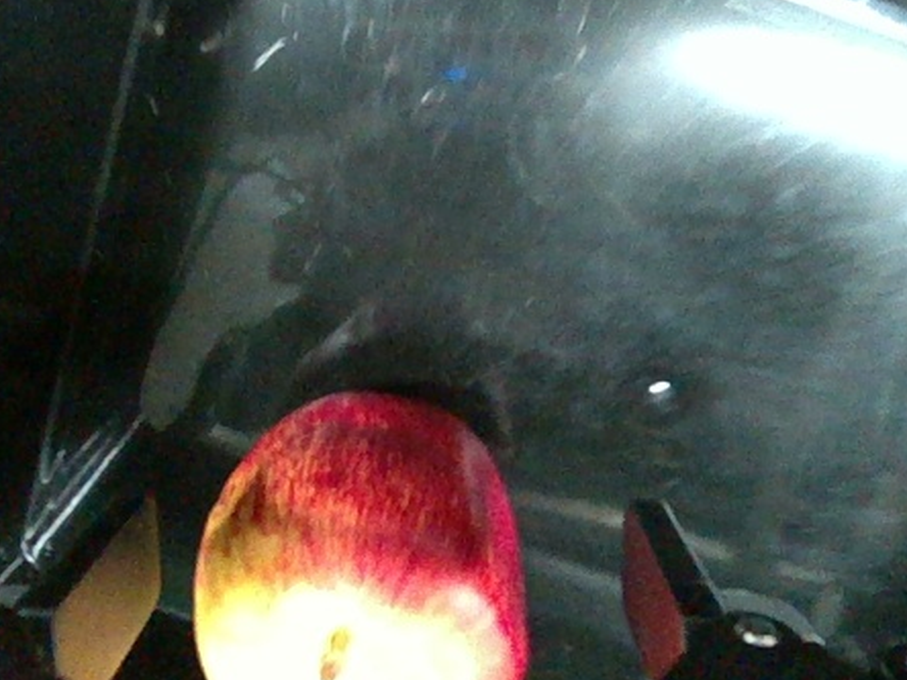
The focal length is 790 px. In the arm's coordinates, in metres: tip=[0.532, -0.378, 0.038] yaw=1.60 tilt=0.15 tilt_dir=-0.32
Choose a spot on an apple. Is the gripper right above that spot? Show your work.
Apple: pixel (358, 591)
Going straight down, the gripper lands at: (389, 542)
Offset right in the picture ~ -0.003 m
Offset up in the picture ~ 0.007 m (as if seen from straight overhead; perspective puts the point's pixel below the landing spot)
Picture right, in the arm's axes = (cos(yaw), sin(yaw)) = (cos(1.60), sin(1.60)) = (-0.029, 1.000)
Picture up, in the arm's axes = (-sin(yaw), cos(yaw)) = (-1.000, -0.029)
Move = offset right * picture right + offset up * picture up = -0.003 * (-0.029, 1.000) + 0.007 * (-1.000, -0.029) = (-0.007, -0.003) m
Target = tip + move = (0.532, -0.378) + (-0.007, -0.003) = (0.525, -0.381) m
Length of the move = sqrt((-0.007)**2 + (-0.003)**2) = 0.008 m
Lined up (within 0.02 m)? 0.008 < 0.02, so yes
